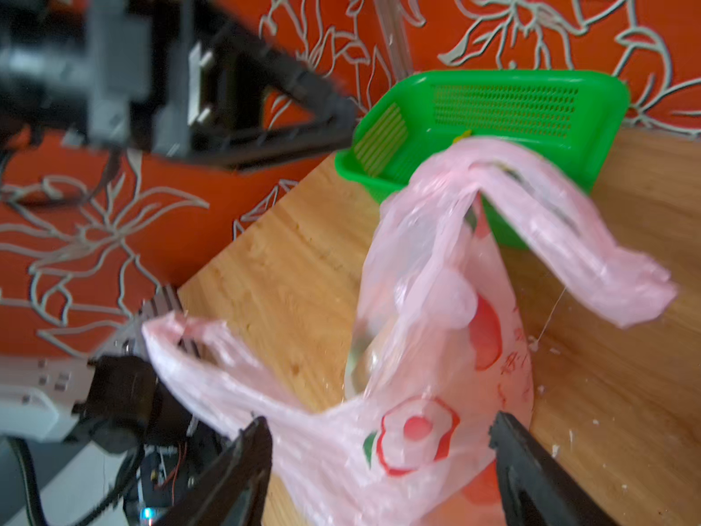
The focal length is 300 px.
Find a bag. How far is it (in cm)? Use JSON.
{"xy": [380, 459], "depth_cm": 18.0}
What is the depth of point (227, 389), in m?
0.193
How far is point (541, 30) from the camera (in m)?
0.495
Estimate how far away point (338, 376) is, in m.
0.398
